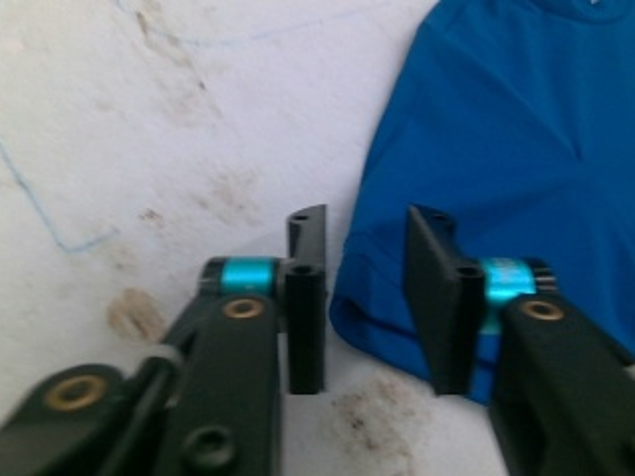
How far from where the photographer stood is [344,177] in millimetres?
148

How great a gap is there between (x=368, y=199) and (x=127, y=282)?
78 mm

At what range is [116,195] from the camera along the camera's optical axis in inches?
4.87

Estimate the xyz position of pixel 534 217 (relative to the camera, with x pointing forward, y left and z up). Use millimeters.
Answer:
(161, -83, 8)

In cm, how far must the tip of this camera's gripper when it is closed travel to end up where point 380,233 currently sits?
2.4

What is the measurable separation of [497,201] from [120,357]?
0.439 feet

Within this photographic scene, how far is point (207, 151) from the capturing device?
0.138m

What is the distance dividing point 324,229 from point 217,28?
0.111 meters

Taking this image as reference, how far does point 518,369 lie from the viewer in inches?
2.55

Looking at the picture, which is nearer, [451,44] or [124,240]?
[124,240]

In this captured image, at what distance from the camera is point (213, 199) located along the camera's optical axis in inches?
5.16

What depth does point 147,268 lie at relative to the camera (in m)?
0.117

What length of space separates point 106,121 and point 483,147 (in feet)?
0.444

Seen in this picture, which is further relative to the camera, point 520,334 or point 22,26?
point 22,26

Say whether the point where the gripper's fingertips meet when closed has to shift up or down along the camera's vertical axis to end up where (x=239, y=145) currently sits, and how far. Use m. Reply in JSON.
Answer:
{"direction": "up", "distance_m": 0.032}

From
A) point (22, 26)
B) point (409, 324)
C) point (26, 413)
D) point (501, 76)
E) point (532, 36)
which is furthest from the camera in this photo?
point (532, 36)

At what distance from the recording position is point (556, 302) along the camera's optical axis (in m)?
0.073

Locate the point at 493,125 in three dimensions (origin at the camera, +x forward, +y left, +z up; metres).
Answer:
(0.176, -0.073, 0.046)

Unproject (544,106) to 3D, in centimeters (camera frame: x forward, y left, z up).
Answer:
(18.8, -10.1, 5.9)

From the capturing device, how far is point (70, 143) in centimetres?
12.7

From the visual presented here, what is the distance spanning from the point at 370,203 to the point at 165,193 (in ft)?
0.211

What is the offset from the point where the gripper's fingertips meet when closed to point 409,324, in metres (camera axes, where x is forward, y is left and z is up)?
(0.003, -0.012, -0.021)

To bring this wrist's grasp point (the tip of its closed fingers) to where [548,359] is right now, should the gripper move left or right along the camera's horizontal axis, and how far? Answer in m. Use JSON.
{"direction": "right", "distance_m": 0.019}

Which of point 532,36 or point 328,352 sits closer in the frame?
point 328,352

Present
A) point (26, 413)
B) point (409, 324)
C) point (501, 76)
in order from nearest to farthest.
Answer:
1. point (26, 413)
2. point (409, 324)
3. point (501, 76)

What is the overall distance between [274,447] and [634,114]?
245 millimetres

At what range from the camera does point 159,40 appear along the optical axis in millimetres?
153
